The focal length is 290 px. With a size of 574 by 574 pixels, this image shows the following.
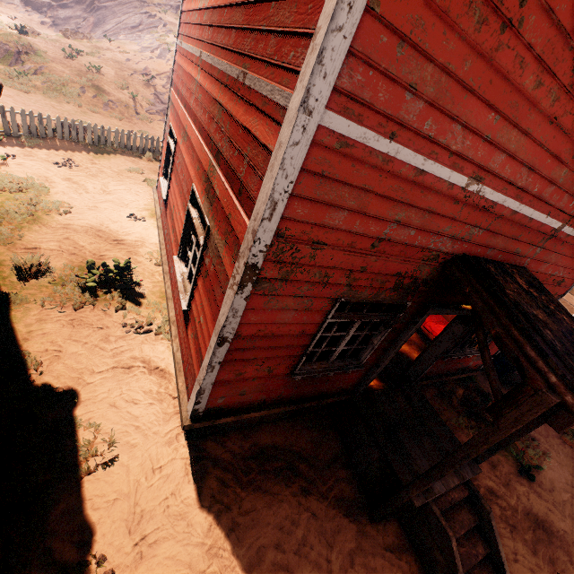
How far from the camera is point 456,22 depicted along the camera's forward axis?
6.51 ft

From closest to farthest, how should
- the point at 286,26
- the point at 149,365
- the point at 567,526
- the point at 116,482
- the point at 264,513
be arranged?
the point at 286,26 < the point at 116,482 < the point at 264,513 < the point at 149,365 < the point at 567,526

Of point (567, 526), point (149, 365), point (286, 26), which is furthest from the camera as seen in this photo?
point (567, 526)

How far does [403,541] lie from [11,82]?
76.0ft

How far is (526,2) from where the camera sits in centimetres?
208

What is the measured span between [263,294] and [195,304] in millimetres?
1576

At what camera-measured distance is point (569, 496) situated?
6.60 metres

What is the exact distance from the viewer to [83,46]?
20.2 metres

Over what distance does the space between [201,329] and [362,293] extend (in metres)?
2.18

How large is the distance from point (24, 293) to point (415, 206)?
7170 mm

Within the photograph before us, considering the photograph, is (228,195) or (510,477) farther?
(510,477)

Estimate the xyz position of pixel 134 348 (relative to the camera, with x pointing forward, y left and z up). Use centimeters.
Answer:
(566, 300, -121)

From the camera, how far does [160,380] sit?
533 cm

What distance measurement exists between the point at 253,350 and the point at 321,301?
105cm

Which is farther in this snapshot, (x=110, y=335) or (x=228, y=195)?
(x=110, y=335)

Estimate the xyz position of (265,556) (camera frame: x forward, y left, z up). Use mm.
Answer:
(3934, 301, -3694)

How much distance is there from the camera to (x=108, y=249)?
25.2ft

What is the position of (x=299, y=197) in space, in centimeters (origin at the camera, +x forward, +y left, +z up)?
(244, -10, 76)

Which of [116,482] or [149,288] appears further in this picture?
[149,288]

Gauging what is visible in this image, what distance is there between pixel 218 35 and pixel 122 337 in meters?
5.38

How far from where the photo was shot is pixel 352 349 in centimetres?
467

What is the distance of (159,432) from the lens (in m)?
4.64

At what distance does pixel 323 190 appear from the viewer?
247 cm
